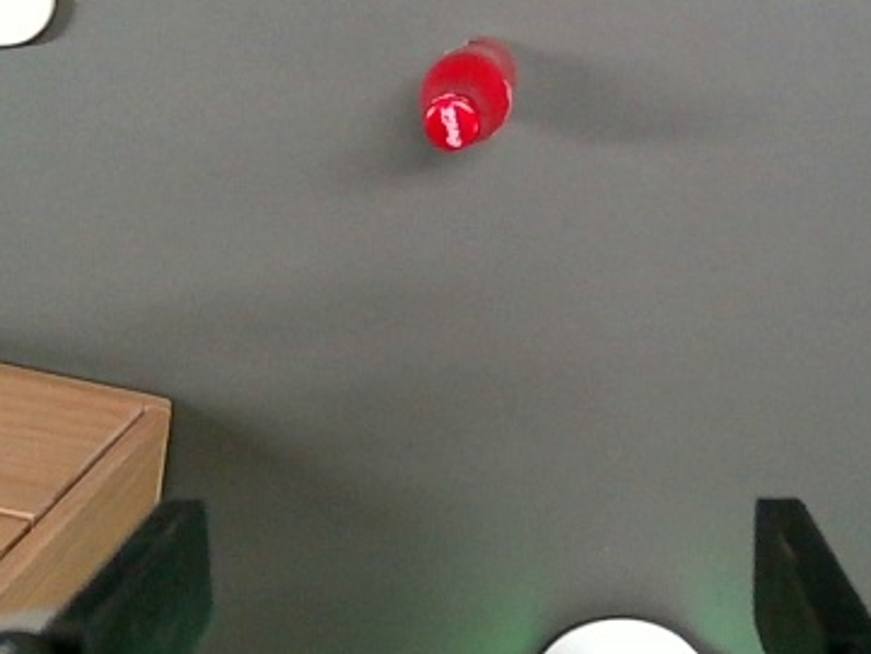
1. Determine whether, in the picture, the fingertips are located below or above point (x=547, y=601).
In the picture, the fingertips are above point (x=547, y=601).
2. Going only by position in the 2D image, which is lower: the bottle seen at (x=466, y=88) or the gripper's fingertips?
The gripper's fingertips are lower in the 2D image.
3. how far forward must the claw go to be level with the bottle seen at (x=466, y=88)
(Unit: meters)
Estimated 0.324 meters.
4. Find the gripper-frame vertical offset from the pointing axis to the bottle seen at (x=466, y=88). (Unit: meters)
The gripper should go 0.067 meters up.
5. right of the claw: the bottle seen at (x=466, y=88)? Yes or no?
no
